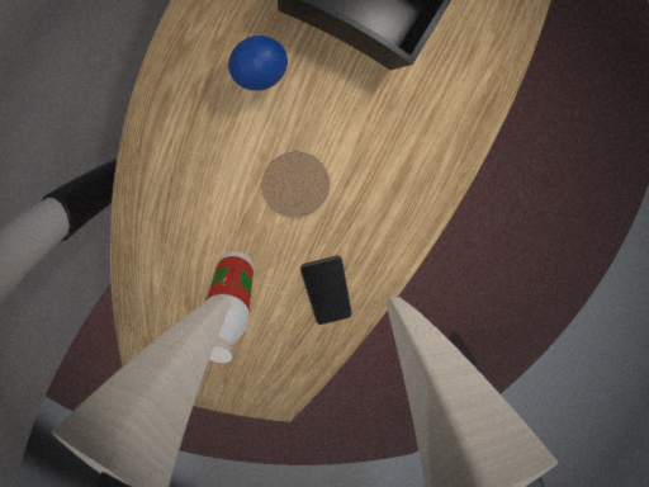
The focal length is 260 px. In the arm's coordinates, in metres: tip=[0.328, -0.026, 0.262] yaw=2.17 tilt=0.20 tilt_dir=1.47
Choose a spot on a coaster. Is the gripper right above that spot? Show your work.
Coaster: pixel (295, 184)
Where the gripper would land: (290, 177)
Offset right in the picture ≈ 0.007 m
Offset up in the picture ≈ -0.010 m
Picture right, in the arm's axes = (cos(yaw), sin(yaw)) = (cos(2.17), sin(2.17)) = (-0.564, 0.826)
Picture up, in the arm's axes = (-sin(yaw), cos(yaw)) = (-0.826, -0.564)
Move = offset right × picture right + offset up × picture up = 0.007 × (-0.564, 0.826) + (-0.010) × (-0.826, -0.564) = (0.004, 0.011) m
Goal = tip + move = (0.328, -0.026) + (0.004, 0.011) = (0.332, -0.015) m
Length of the move = √(0.004² + 0.011²) = 0.012 m
Lined up (within 0.02 m)? 0.012 < 0.02, so yes
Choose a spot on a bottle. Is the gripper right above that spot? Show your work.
Bottle: pixel (238, 288)
Where the gripper would land: (290, 177)
Offset right in the picture ≈ -0.076 m
Offset up in the picture ≈ -0.115 m
Picture right, in the arm's axes = (cos(yaw), sin(yaw)) = (cos(2.17), sin(2.17)) = (-0.564, 0.826)
Picture up, in the arm's axes = (-sin(yaw), cos(yaw)) = (-0.826, -0.564)
Move = offset right × picture right + offset up × picture up = -0.076 × (-0.564, 0.826) + (-0.115) × (-0.826, -0.564) = (0.138, 0.002) m
Goal = tip + move = (0.328, -0.026) + (0.138, 0.002) = (0.466, -0.024) m
Length of the move = √(0.138² + 0.002²) = 0.138 m
Lined up (within 0.02 m)? 0.138 ≥ 0.02, so no
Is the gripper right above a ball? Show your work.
Ball: pixel (257, 62)
Where the gripper would land: (290, 177)
Offset right in the picture ≈ -0.031 m
Offset up in the picture ≈ 0.143 m
Picture right, in the arm's axes = (cos(yaw), sin(yaw)) = (cos(2.17), sin(2.17)) = (-0.564, 0.826)
Picture up, in the arm's axes = (-sin(yaw), cos(yaw)) = (-0.826, -0.564)
Move = offset right × picture right + offset up × picture up = -0.031 × (-0.564, 0.826) + 0.143 × (-0.826, -0.564) = (-0.101, -0.106) m
Goal = tip + move = (0.328, -0.026) + (-0.101, -0.106) = (0.227, -0.132) m
Length of the move = √((-0.101)² + (-0.106)²) = 0.146 m
Lined up (within 0.02 m)? 0.146 ≥ 0.02, so no
